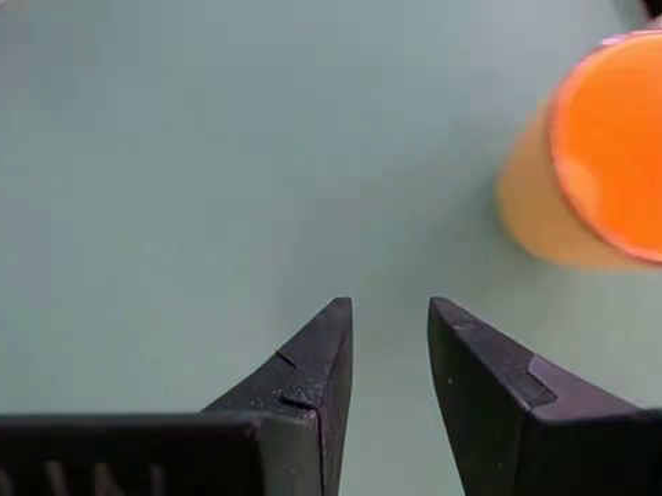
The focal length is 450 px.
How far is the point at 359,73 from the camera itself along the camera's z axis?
10.47 inches

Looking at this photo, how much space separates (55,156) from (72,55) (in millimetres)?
61

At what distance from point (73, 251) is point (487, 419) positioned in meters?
0.256

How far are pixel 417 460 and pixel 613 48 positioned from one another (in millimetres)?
214

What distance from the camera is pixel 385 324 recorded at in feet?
0.819

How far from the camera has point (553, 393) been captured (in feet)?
0.196

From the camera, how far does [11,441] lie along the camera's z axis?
0.036m

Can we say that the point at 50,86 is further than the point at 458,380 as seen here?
Yes

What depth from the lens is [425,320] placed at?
0.818 feet

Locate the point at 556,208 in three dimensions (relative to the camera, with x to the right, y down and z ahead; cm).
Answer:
(8.2, -1.4, 15.8)

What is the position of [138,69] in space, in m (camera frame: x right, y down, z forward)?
(-0.113, -0.105, 0.270)

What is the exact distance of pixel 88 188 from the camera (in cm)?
26.3

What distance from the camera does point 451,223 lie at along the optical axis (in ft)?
0.835

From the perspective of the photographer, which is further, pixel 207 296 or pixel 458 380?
pixel 207 296

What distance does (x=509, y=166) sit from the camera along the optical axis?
0.755 feet

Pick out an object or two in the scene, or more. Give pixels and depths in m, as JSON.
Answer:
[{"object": "orange mug", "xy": [648, 157], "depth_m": 0.179}]

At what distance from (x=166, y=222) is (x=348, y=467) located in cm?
16.9
